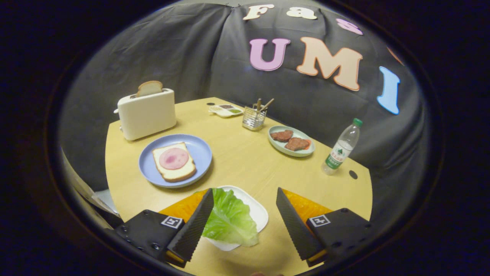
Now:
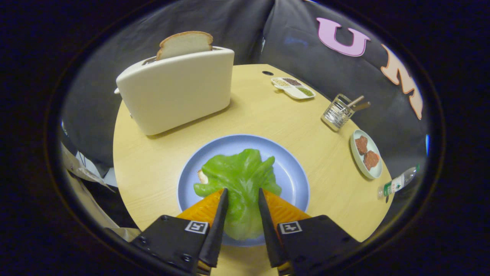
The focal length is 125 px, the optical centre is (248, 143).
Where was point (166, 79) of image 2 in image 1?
[143, 107]
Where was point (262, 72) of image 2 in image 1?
[207, 103]
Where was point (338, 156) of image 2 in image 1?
[254, 145]
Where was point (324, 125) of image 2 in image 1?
[245, 129]
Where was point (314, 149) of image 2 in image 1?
[230, 142]
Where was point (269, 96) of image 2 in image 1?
[205, 118]
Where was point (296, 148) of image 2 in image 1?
[215, 142]
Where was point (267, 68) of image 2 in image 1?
[212, 100]
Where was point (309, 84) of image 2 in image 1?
[242, 105]
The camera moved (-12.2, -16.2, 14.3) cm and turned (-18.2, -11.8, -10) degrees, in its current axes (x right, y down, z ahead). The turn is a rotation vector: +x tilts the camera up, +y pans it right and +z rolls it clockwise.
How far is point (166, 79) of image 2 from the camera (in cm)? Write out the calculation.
Same point in image 1: (143, 107)
Lens distortion: too large to triangulate
Depth: about 13.5 cm
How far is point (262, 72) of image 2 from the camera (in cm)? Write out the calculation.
Same point in image 1: (207, 103)
Lens distortion: too large to triangulate
Depth: about 50.8 cm
